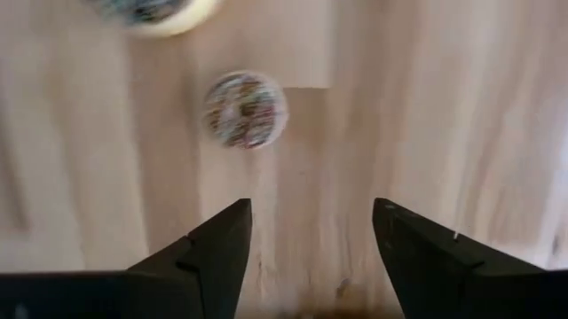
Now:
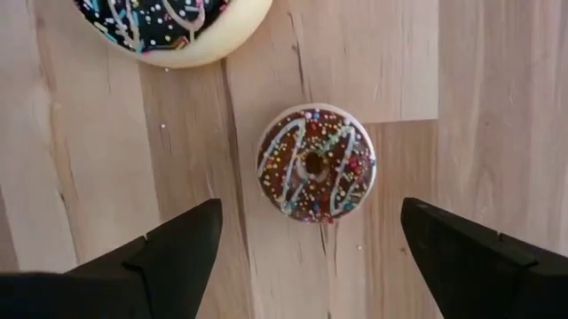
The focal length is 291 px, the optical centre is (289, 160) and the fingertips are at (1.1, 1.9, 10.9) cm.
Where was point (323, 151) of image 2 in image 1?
[248, 102]
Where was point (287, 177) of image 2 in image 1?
[223, 118]
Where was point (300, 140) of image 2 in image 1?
[234, 93]
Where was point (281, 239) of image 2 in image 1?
[221, 164]
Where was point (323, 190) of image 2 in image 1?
[246, 127]
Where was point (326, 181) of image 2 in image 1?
[248, 122]
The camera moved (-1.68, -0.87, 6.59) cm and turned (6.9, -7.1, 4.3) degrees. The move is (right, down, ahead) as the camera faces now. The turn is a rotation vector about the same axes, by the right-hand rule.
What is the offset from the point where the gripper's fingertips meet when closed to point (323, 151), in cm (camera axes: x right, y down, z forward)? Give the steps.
In image 1: (248, 102)
Lens distortion: small
Corrected for the turn = (248, 102) rotated by (-6.9, 7.1, -4.3) degrees = (282, 140)
Shift in x = 282 - 323 = -41 px
Pixels from centre = 282 - 289 = -7 px
Depth = (focal length * move right - pixels from centre * move ahead) / shift = (291 * (-1.68) - (-7) * 6.59) / (-41) = (-488.88 - (-46.13)) / (-41) = -442.75 / (-41) = 10.8 cm
Right of the camera = (x - centre x) * depth / focal length = (323 - 289) * 10.8 / 291 = 1.3 cm
Down from the camera = (y - centre y) * depth / focal length = (151 - 160) * 10.8 / 291 = -0.3 cm
Offset = (right, down, depth) - fingertips = (1.3, -0.3, 10.8) - (1.1, 1.9, 10.9) = (0.2, -2.2, -0.1) cm
Between the fingers? no
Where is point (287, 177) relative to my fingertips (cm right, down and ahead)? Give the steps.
In image 1: (223, 118)
Lens distortion: small
Corrected for the turn = (223, 118) rotated by (-6.9, 7.1, -4.3) degrees = (259, 157)
Shift in x = 259 - 287 = -28 px
Pixels from centre = 259 - 289 = -30 px
Depth = (focal length * move right - pixels from centre * move ahead) / shift = (291 * (-1.68) - (-30) * 6.59) / (-28) = (-488.88 - (-197.7)) / (-28) = -291.18 / (-28) = 10.4 cm
Right of the camera = (x - centre x) * depth / focal length = (287 - 289) * 10.4 / 291 = -0.1 cm
Down from the camera = (y - centre y) * depth / focal length = (177 - 160) * 10.4 / 291 = 0.6 cm
Offset = (right, down, depth) - fingertips = (-0.1, 0.6, 10.4) - (1.1, 1.9, 10.9) = (-1.2, -1.3, -0.5) cm
Between the fingers? maybe
